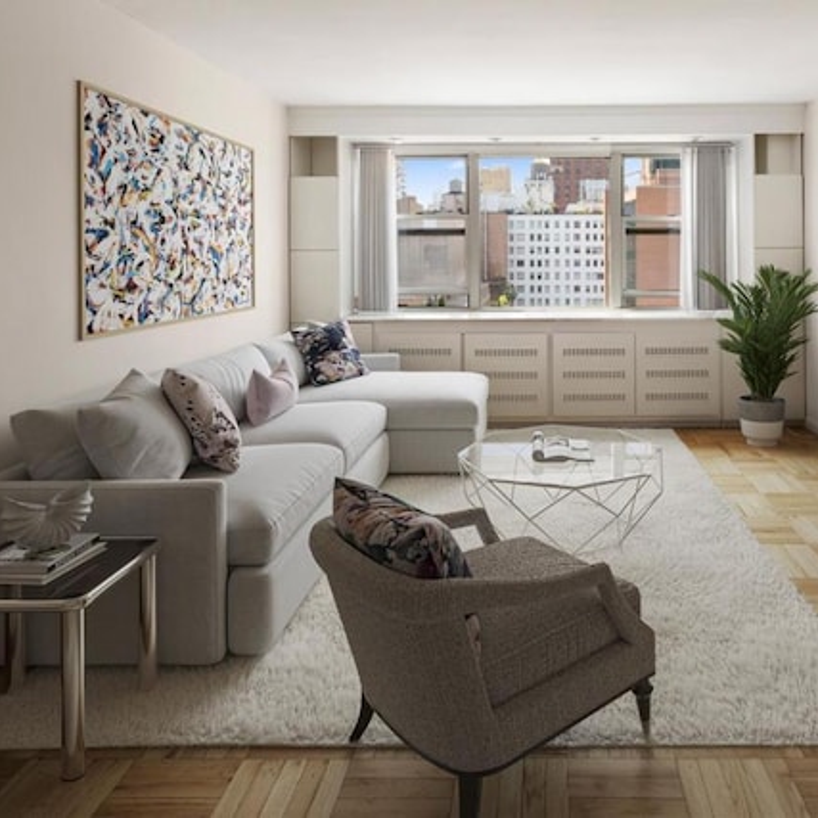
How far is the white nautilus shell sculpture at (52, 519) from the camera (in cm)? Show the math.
Edges: (0, 522), (92, 505)
Physical size ~ 25.2 cm
Size in pixels = sqrt((92 - 0)**2 + (522 - 505)**2) = 94 px
Focal length ~ 940 px
Distance from the camera = focal length * physical size / size in pixels = 940 * 25.2 / 94 = 252.0 cm
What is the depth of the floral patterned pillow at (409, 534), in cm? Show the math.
Edges: (332, 502), (471, 572)
Physical size ~ 33.4 cm
Size in pixels = sqrt((471 - 332)**2 + (572 - 502)**2) = 156 px
Distance from the camera = focal length * physical size / size in pixels = 940 * 33.4 / 156 = 201.3 cm
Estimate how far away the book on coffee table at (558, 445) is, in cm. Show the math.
Edges: (531, 447), (590, 447)
Physical size ~ 28.3 cm
Size in pixels = 590 - 531 = 59 px
Distance from the camera = focal length * physical size / size in pixels = 940 * 28.3 / 59 = 450.9 cm
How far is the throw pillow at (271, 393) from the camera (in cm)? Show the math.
Edges: (254, 368), (254, 427)
Physical size ~ 30.4 cm
Size in pixels = 427 - 368 = 59 px
Distance from the camera = focal length * physical size / size in pixels = 940 * 30.4 / 59 = 484.3 cm
